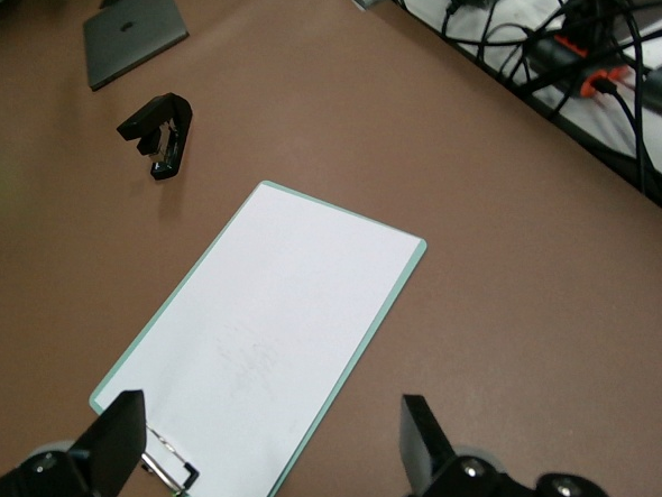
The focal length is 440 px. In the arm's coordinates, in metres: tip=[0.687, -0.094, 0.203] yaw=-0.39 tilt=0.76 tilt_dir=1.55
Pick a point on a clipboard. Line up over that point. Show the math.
Clipboard: pixel (241, 361)
Where the gripper would land: (379, 465)
Offset right in the picture ≈ -0.120 m
Offset up in the picture ≈ 0.094 m
Picture right, in the arm's axes = (cos(yaw), sin(yaw)) = (cos(-0.39), sin(-0.39)) = (0.925, -0.380)
Picture up, in the arm's axes = (-sin(yaw), cos(yaw)) = (0.380, 0.925)
Move = offset right · picture right + offset up · picture up = -0.120 · (0.925, -0.380) + 0.094 · (0.380, 0.925) = (-0.075, 0.133) m
Target = tip + move = (0.687, -0.094) + (-0.075, 0.133) = (0.612, 0.039) m
Distance to move = √((-0.075)² + 0.133²) = 0.153 m
Lined up before moving (within 0.02 m)? 0.153 ≥ 0.02, so no
